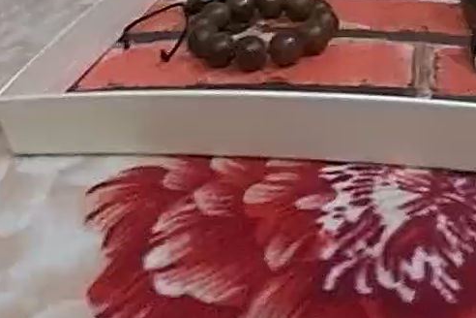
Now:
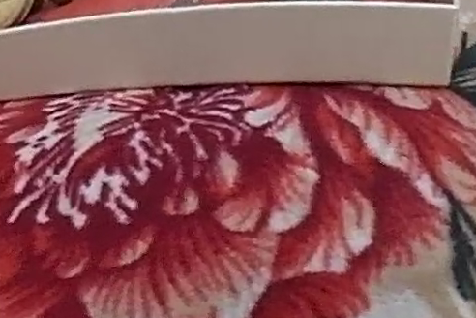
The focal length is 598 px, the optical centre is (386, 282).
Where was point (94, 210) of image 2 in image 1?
[421, 288]
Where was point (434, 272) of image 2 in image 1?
out of view
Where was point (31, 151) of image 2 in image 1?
[334, 221]
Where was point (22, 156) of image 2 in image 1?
[326, 225]
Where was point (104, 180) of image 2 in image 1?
[425, 260]
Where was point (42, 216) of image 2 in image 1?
[362, 287]
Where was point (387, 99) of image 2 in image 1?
out of view
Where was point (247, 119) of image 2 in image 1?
out of view
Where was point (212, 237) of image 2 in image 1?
out of view
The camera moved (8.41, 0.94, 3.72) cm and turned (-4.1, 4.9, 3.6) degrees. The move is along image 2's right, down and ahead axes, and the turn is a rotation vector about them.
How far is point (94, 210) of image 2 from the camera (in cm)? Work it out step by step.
Same point in image 1: (421, 288)
Lens distortion: too large to triangulate
Estimated depth ≈ 16.8 cm
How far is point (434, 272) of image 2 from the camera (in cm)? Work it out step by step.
Same point in image 1: out of view, so can't triangulate
Estimated depth ≈ 16.0 cm
